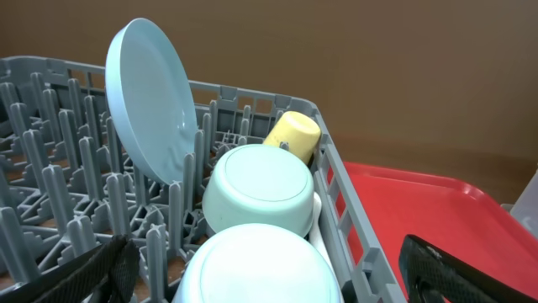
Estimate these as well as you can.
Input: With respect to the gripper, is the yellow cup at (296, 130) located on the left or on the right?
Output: Right
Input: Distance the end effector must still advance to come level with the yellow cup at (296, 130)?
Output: 25.3 centimeters
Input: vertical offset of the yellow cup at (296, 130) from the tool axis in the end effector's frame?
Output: Down: 5.7 centimeters
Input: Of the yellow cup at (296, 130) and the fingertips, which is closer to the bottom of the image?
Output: The fingertips
